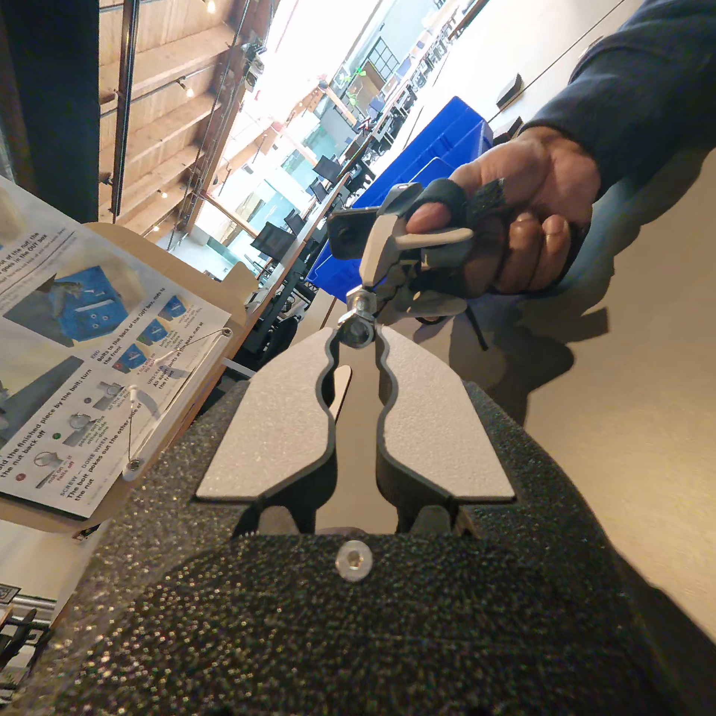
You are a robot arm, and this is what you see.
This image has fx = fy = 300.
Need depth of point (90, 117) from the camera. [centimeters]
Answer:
approximately 235.4 centimeters
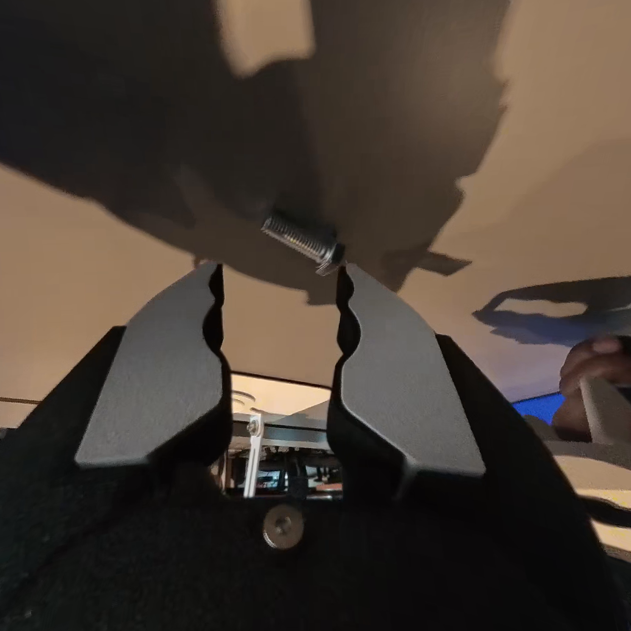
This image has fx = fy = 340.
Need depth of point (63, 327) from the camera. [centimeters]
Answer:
approximately 20.6 centimeters
